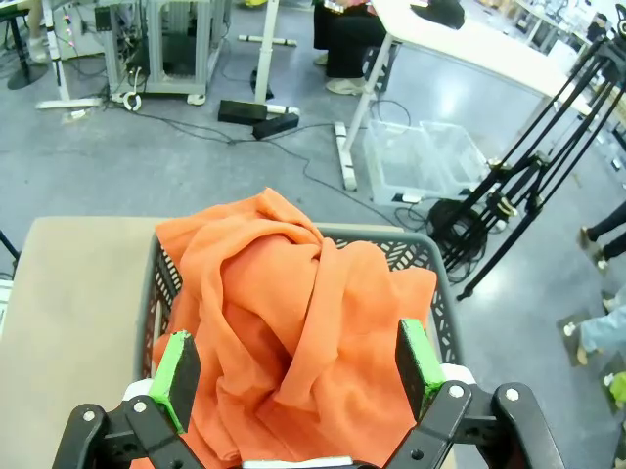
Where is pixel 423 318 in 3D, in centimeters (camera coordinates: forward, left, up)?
(23.7, -7.5, -5.2)

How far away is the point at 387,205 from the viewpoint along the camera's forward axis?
181.5 cm

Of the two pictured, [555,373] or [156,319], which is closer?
[156,319]

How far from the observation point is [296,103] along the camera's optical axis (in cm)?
213.7

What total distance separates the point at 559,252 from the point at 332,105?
1785 millimetres

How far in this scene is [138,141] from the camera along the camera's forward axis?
1705 mm

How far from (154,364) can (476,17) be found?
6.75 m

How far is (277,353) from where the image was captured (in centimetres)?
21.4

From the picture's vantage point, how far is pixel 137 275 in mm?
430

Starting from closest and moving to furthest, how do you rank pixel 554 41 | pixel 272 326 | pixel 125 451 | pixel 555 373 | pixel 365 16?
1. pixel 125 451
2. pixel 272 326
3. pixel 555 373
4. pixel 365 16
5. pixel 554 41

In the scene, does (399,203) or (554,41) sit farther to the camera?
(554,41)

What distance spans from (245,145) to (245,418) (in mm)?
1768

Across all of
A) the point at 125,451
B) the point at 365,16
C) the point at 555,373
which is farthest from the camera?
the point at 365,16

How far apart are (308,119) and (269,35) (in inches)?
23.91

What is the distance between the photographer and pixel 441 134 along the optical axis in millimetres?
2033

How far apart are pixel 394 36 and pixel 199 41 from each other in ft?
3.63

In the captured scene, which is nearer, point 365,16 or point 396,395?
point 396,395

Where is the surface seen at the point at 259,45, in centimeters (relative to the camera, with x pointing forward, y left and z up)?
(249.8, 42.9, 155.2)

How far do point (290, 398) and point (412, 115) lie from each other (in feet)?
8.03

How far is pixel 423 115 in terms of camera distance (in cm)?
237.2

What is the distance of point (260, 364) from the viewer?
0.691ft

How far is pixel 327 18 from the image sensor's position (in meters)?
1.88

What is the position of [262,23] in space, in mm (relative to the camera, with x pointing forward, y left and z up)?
(2758, 461, 1955)
